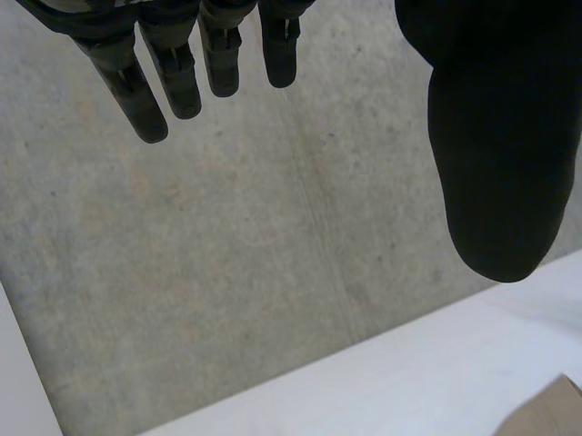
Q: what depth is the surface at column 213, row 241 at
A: roughly 67.5 cm
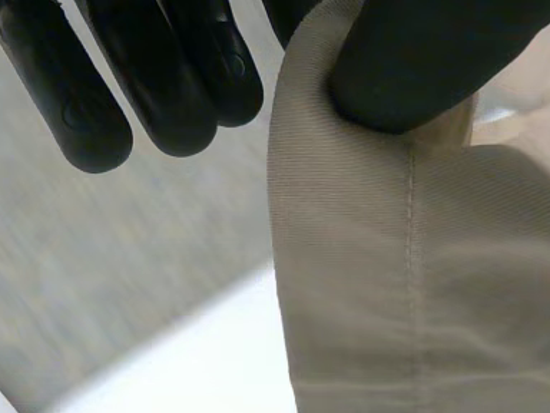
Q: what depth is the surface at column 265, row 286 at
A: roughly 73.7 cm
